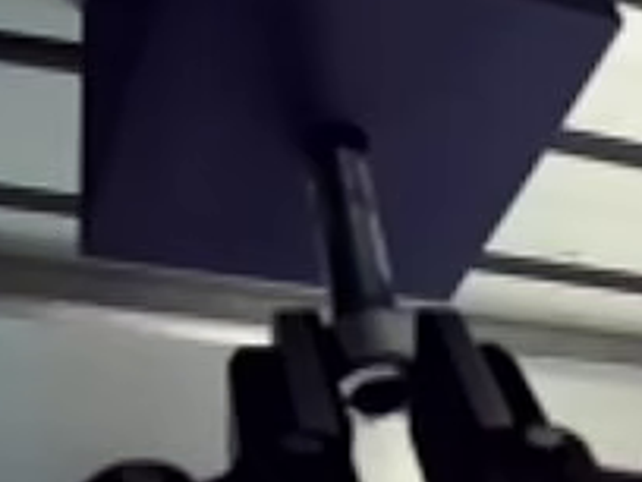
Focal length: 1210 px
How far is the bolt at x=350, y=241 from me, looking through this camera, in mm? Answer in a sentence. The z-distance from the camera to the bolt at x=350, y=241 is 184 millimetres.
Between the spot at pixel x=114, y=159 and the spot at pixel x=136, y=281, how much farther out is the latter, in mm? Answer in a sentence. How much farther the spot at pixel x=136, y=281 is than the spot at pixel x=114, y=159 from the camera: 134 millimetres.
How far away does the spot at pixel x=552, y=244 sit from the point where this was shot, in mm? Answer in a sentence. The depth of the spot at pixel x=552, y=244 is 343 millimetres.
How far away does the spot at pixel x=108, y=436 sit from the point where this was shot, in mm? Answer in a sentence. From the viewpoint of this photo, the spot at pixel x=108, y=436 is 373 millimetres away.
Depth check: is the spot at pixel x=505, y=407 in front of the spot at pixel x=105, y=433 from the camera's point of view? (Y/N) Y
